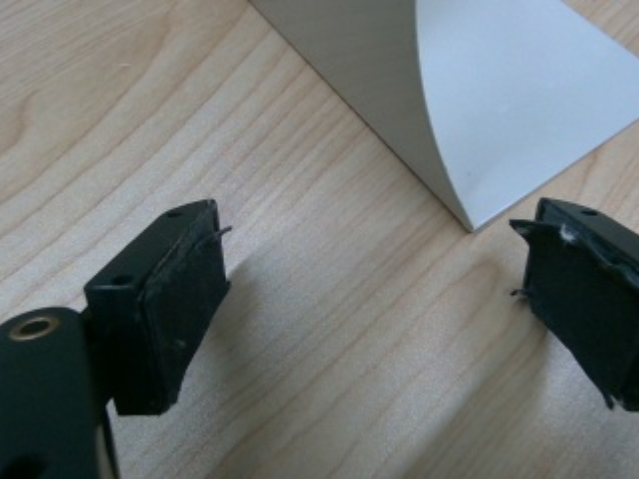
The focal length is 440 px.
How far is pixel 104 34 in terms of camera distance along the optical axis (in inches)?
5.66

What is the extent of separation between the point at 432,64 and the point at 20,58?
0.422ft

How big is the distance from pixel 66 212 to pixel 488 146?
11.4 centimetres

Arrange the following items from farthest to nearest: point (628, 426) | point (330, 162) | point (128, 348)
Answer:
point (330, 162) → point (628, 426) → point (128, 348)

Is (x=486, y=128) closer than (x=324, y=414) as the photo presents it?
No

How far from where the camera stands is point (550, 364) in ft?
0.306

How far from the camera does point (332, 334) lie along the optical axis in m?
0.099

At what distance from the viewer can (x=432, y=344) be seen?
3.81 inches

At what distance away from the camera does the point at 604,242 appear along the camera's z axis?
6.9 centimetres

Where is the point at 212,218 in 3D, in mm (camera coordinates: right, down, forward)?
(-22, -4, 90)

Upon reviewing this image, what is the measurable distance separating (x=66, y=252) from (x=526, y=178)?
12.0 cm

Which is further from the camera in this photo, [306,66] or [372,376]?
[306,66]

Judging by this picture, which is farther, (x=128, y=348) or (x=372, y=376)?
(x=372, y=376)

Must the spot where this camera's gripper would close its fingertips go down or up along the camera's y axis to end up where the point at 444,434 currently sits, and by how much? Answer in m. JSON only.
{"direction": "down", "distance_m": 0.039}

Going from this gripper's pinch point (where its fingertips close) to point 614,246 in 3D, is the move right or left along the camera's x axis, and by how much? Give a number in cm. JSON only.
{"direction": "right", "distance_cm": 3.1}

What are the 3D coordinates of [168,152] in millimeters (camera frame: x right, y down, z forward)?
(-42, -24, 123)

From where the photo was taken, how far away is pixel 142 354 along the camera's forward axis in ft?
0.214

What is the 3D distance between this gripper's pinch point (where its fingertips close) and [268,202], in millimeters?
32

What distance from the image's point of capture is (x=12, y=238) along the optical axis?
114mm

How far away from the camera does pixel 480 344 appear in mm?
96

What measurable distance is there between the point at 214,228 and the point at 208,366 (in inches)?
1.23

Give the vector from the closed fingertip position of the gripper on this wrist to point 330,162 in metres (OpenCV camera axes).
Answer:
(-0.013, -0.023, 0.008)

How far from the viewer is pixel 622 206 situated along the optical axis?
0.357 ft

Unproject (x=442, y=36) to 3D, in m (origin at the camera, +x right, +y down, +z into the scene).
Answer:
(0.040, -0.066, 0.138)

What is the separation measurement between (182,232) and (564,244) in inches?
2.71

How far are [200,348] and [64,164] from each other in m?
0.067

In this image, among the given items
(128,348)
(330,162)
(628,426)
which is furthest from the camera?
(330,162)
